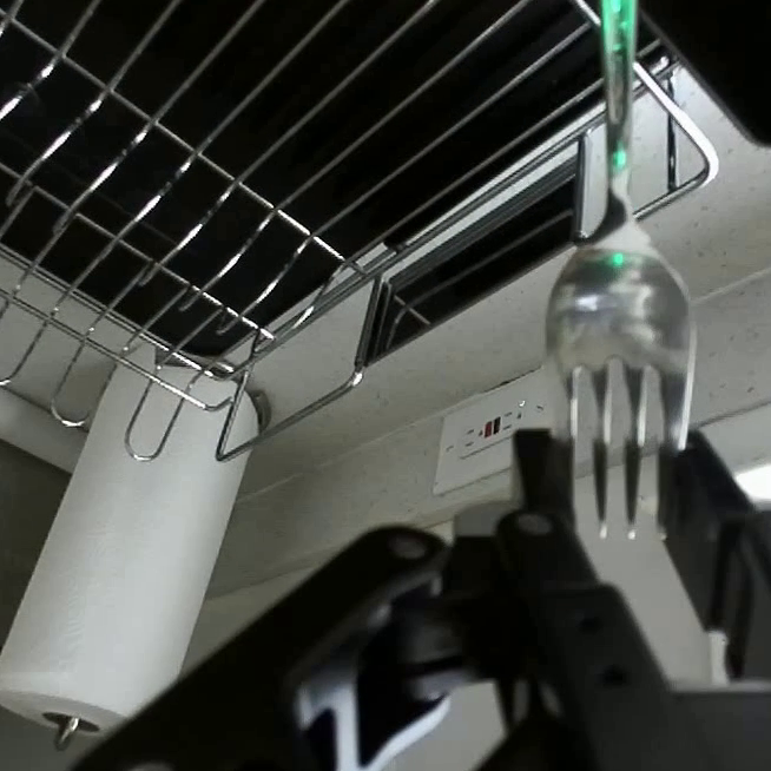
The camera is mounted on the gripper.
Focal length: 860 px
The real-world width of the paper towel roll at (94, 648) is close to 0.124 m.
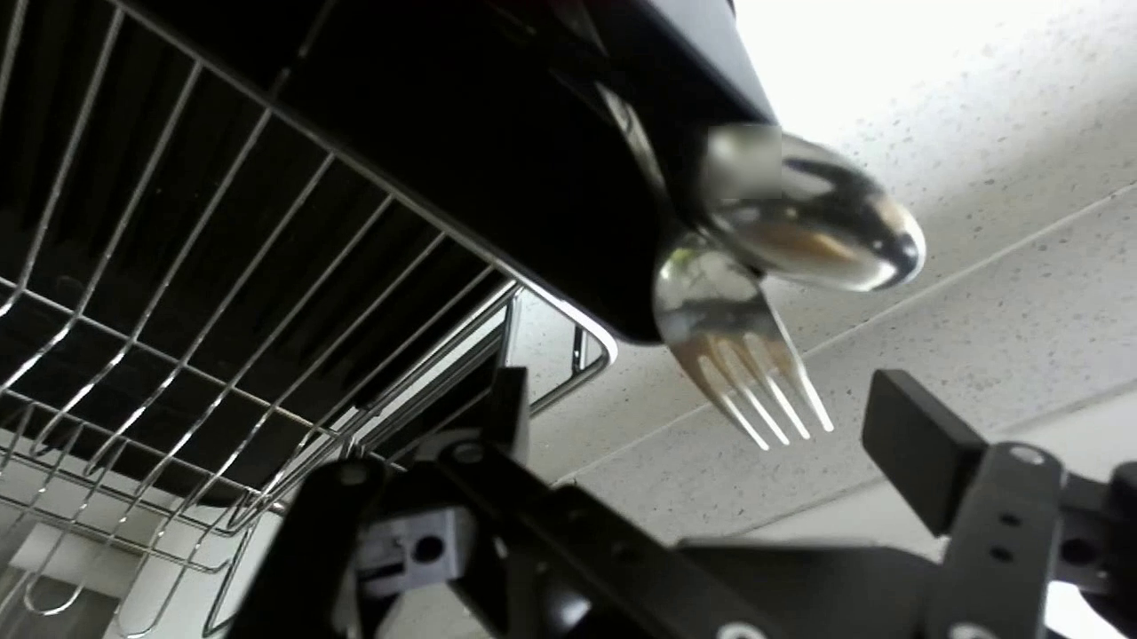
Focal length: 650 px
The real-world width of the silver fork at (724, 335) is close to 0.024 m.
